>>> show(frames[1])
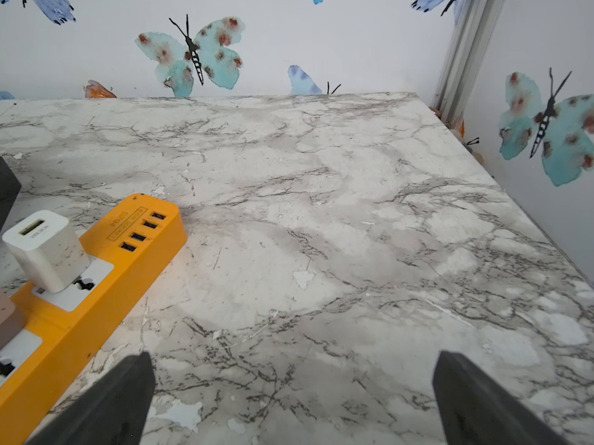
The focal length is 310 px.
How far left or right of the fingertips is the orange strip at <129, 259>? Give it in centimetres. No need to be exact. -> 10 to the left
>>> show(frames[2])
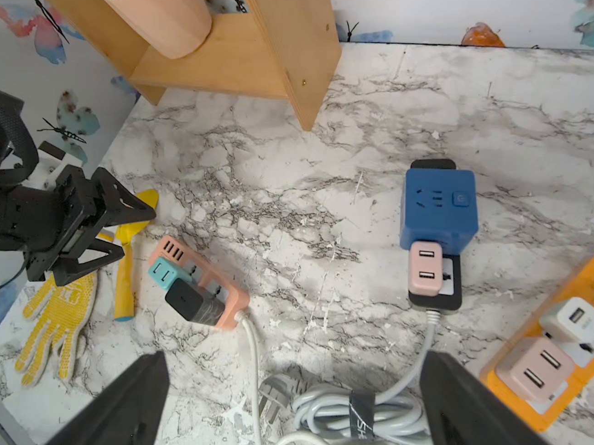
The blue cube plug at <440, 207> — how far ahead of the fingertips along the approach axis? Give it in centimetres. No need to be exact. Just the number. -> 18
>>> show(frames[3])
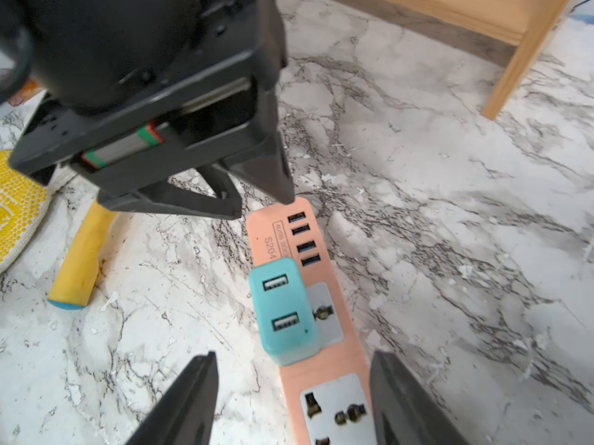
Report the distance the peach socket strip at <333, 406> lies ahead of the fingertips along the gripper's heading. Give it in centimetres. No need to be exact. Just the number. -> 4
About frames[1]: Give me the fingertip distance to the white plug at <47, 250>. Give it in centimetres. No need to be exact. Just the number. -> 15
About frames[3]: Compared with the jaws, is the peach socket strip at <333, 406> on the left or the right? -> right
